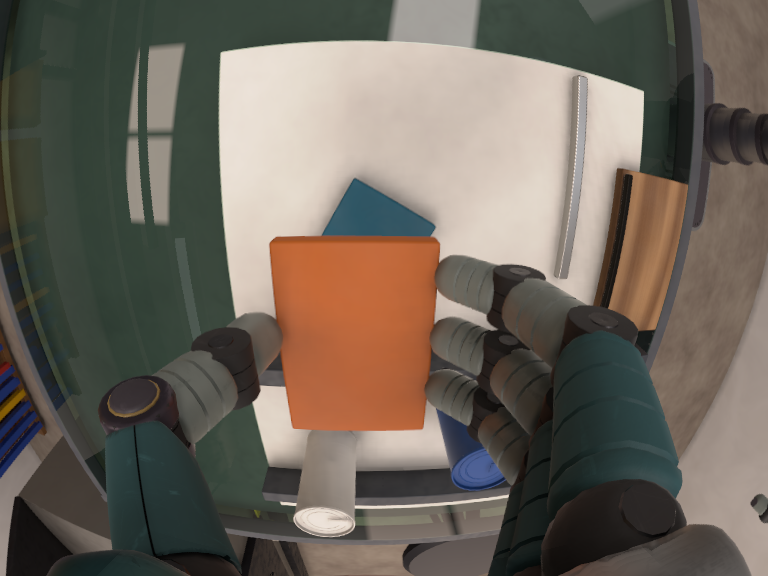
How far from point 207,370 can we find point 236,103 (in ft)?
0.877

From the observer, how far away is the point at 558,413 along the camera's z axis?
84mm

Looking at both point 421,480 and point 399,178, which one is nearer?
point 399,178

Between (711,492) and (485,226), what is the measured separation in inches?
116.12

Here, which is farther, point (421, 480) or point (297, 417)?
point (421, 480)

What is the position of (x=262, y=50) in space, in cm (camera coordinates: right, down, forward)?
(-11.5, -22.4, 27.0)

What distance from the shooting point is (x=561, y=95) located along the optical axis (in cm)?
29.4

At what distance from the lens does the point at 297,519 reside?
0.326 metres

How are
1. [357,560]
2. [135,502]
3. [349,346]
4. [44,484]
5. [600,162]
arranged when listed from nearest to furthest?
[135,502] < [349,346] < [600,162] < [44,484] < [357,560]

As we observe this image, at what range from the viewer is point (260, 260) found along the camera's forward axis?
34.8cm

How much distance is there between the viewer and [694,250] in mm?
1239

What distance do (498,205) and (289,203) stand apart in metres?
0.206

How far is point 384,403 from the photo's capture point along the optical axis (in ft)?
0.713

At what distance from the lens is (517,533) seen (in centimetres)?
8.3

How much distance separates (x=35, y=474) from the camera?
2.686 ft

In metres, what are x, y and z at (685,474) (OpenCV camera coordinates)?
(2.345, 1.451, 1.777)

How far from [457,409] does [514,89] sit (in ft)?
0.964

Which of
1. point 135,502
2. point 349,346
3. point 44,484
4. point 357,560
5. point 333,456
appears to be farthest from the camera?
point 357,560

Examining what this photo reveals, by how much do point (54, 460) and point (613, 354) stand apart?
1.852 m

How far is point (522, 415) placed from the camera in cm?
13.8

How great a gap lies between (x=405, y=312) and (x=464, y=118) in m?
0.215

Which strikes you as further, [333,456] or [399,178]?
[333,456]

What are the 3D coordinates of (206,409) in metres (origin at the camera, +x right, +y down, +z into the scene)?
(-0.074, 0.051, 0.130)
